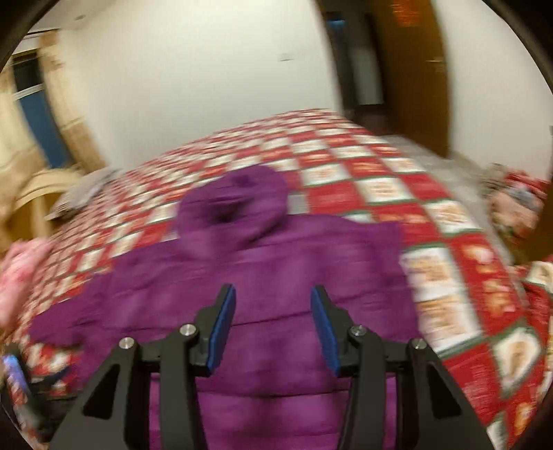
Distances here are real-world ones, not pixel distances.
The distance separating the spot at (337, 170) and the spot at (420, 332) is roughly 359 millimetres.
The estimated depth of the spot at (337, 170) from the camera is 422 millimetres.
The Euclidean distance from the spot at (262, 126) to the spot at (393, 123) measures 2175 millimetres.
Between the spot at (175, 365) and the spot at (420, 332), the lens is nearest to the spot at (175, 365).
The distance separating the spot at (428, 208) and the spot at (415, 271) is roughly 138 millimetres.
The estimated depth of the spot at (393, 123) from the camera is 2081 millimetres.
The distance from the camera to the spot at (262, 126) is 934 millimetres.
